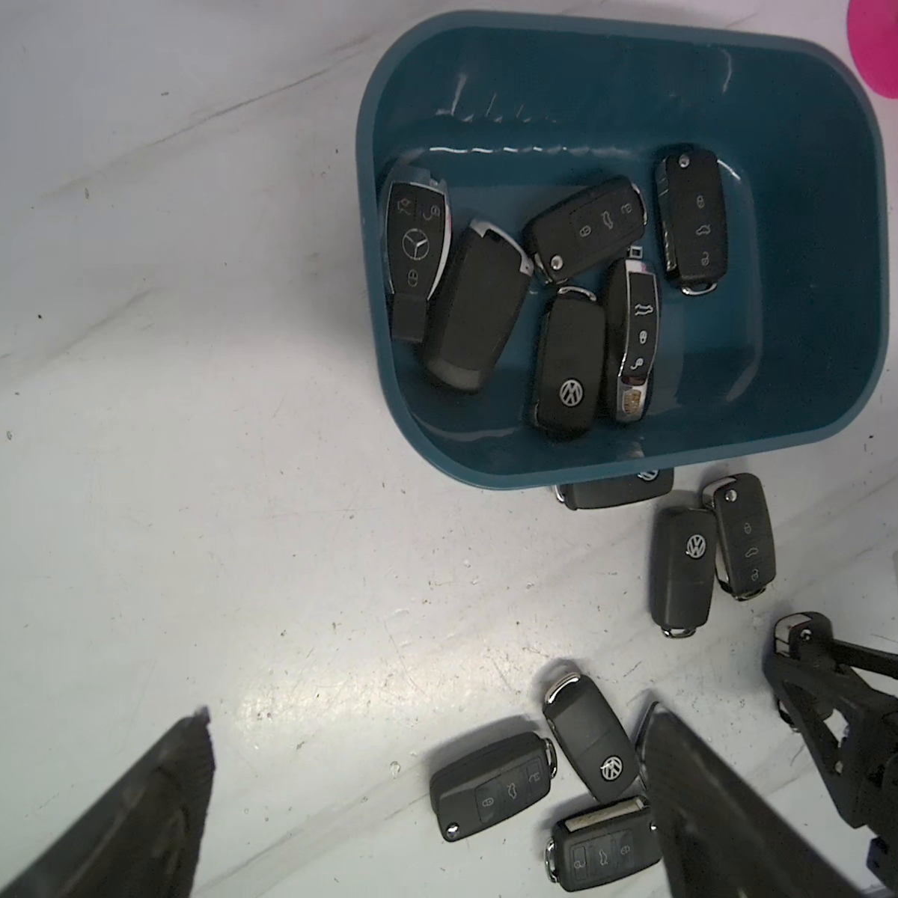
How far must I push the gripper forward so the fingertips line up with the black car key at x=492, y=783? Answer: Roughly 92 mm
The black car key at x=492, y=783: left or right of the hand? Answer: Right
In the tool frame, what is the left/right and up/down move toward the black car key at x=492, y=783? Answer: Right by 43 mm; down by 167 mm
